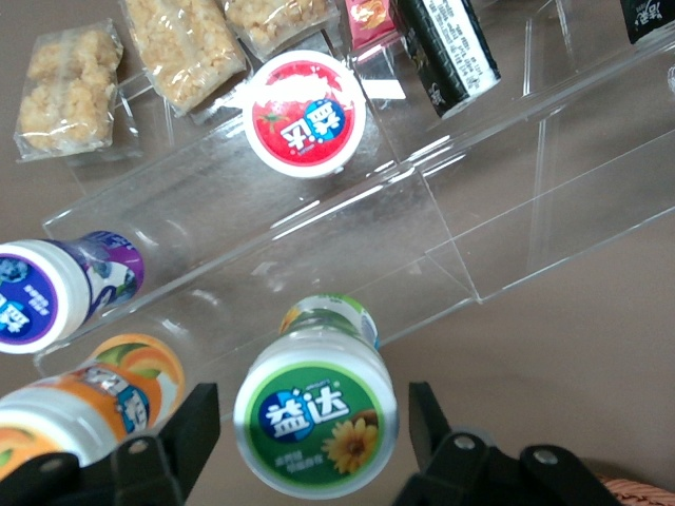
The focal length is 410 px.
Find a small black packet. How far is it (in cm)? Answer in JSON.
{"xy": [446, 46], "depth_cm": 19.8}
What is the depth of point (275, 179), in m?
0.348
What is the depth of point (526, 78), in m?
0.333
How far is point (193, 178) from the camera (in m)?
0.350
